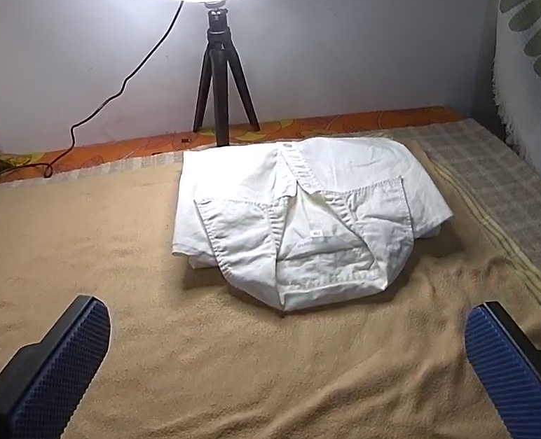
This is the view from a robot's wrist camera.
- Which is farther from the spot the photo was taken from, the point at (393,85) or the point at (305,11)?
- The point at (393,85).
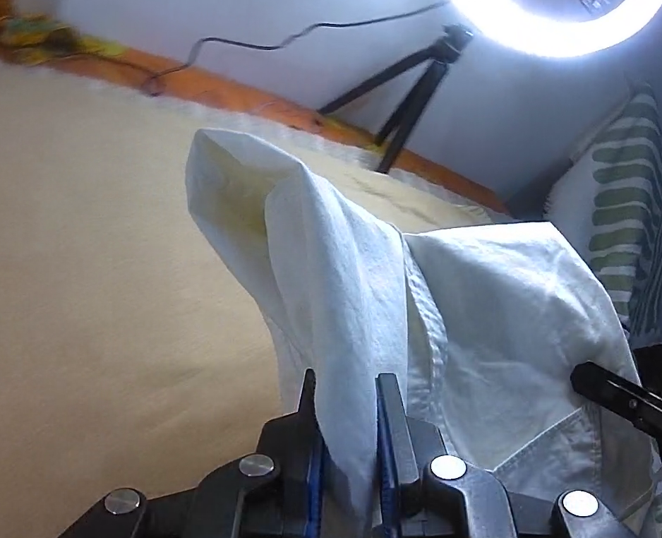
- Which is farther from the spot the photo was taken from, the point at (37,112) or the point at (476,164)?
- The point at (476,164).
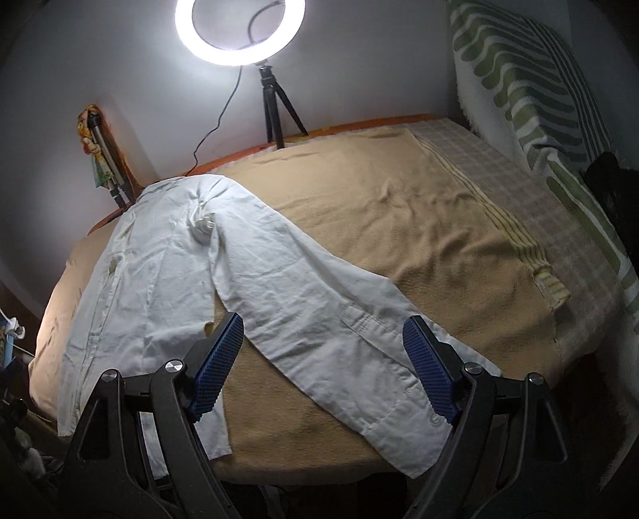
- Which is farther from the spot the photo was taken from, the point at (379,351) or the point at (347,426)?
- The point at (379,351).
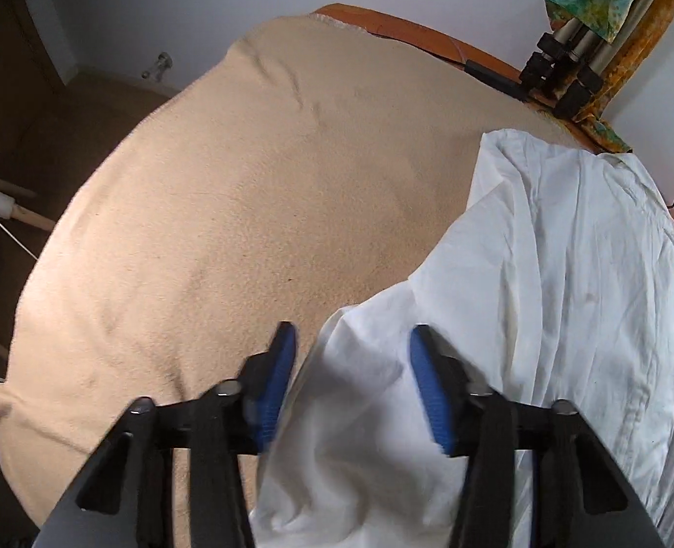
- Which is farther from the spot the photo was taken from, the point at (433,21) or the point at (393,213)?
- The point at (433,21).
